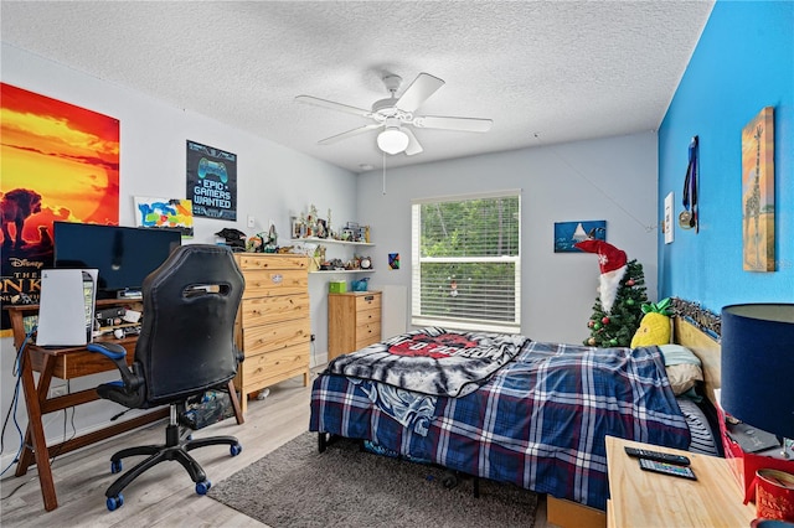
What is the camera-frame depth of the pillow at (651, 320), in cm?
250.0
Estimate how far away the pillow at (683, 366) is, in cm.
178.3
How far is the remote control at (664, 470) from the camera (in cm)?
105.4
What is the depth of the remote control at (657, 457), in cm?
112.7
